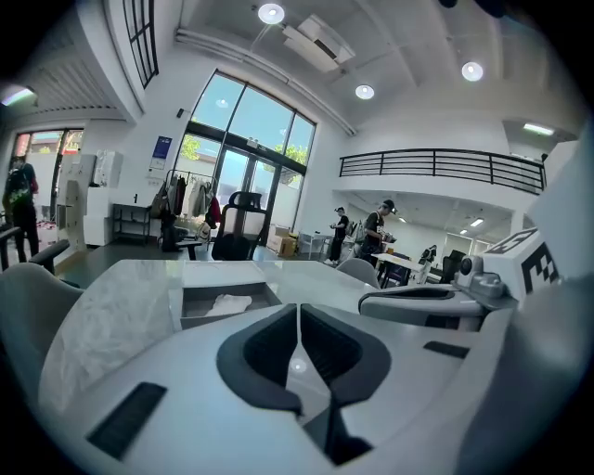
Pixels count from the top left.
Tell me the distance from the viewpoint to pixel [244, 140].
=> Pixel [244, 140] lies at roughly 293.2 centimetres from the camera.
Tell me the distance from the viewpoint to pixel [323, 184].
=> Pixel [323, 184] lies at roughly 434.7 centimetres from the camera.
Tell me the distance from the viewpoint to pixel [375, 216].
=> Pixel [375, 216] lies at roughly 209.5 centimetres from the camera.
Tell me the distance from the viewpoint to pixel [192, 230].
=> Pixel [192, 230] lies at roughly 280.4 centimetres from the camera.
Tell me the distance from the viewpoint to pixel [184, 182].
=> Pixel [184, 182] lies at roughly 216.2 centimetres from the camera.
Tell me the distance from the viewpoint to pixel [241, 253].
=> Pixel [241, 253] lies at roughly 115.7 centimetres from the camera.
